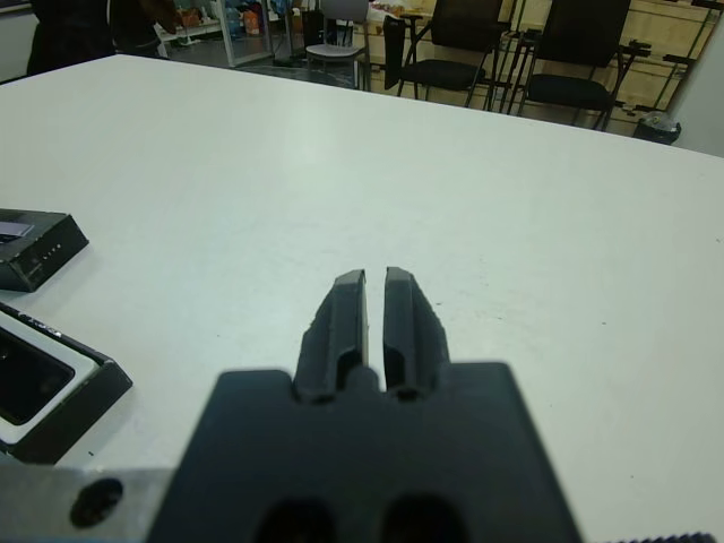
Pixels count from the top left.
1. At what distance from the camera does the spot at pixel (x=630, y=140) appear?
The camera is 440 mm from the spot at pixel (x=630, y=140).
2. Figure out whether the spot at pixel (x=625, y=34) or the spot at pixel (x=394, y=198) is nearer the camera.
It's the spot at pixel (x=394, y=198).
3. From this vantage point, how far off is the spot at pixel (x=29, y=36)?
Roughly 2033 mm.
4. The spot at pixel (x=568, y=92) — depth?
Looks like 1838 mm.
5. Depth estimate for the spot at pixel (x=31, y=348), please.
It's 157 mm away.
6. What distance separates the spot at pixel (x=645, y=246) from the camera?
Depth: 273 mm.
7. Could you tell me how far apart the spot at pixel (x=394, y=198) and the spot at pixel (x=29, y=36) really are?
Around 3257 mm, point to point.
